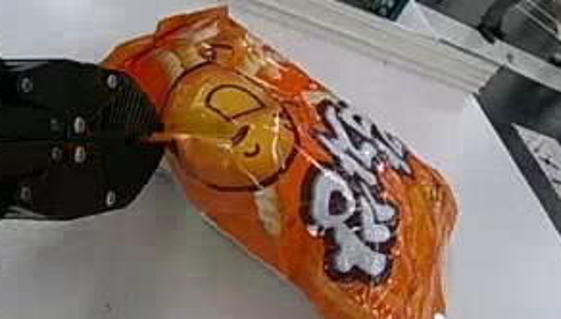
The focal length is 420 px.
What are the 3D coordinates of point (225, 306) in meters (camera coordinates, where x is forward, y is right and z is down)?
(0.213, -0.027, 0.073)

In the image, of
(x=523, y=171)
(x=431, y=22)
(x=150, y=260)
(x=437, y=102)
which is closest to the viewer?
(x=150, y=260)

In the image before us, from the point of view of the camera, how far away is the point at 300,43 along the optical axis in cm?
42.6

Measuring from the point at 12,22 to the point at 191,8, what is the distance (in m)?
0.149

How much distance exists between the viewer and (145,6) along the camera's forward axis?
35.2 cm

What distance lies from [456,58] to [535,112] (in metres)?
2.803

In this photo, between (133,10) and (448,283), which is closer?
(448,283)

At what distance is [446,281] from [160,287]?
19.3 cm

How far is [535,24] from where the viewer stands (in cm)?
491.0

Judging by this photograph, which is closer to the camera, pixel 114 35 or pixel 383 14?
pixel 114 35

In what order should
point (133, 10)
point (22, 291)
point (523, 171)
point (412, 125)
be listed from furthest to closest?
point (523, 171), point (412, 125), point (133, 10), point (22, 291)

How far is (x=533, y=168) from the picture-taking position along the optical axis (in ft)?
7.253

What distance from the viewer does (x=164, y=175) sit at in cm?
24.7

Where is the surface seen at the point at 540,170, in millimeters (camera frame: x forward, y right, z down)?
(2246, 1431, 58)

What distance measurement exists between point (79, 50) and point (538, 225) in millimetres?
418

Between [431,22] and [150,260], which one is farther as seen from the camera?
[431,22]

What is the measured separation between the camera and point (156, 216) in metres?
0.229

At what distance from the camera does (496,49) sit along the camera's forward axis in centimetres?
346.9

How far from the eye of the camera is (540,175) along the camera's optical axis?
7.210 feet

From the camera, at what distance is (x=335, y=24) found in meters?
0.443

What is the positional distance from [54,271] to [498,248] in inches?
12.41

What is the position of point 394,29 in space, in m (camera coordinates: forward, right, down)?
(0.456, 0.128, -0.146)

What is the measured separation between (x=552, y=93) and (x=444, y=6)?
1194 mm
